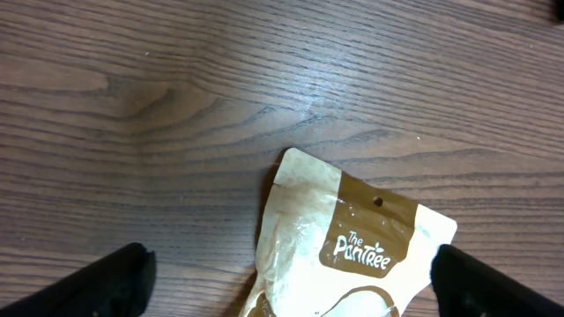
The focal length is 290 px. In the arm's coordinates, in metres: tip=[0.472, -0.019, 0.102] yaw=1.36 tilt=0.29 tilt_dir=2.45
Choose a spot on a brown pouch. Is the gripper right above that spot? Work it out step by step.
Brown pouch: at (351, 239)
Going straight down, the gripper lands at: (259, 176)
Error right in the image ~ 0.060 m
Error up in the image ~ -0.038 m
Image right, in the arm's axes = (cos(yaw), sin(yaw)) = (cos(1.36), sin(1.36)) = (0.209, 0.978)
Image up, in the arm's axes = (-sin(yaw), cos(yaw)) = (-0.978, 0.209)
Move = error right * image right + error up * image up = 0.060 * (0.209, 0.978) + (-0.038) * (-0.978, 0.209) = (0.050, 0.051) m
Goal = tip + move = (0.472, -0.019) + (0.050, 0.051) = (0.522, 0.032) m
Distance to move = sqrt(0.050**2 + 0.051**2) = 0.071 m
Lined up (within 0.02 m)? 0.071 >= 0.02, so no
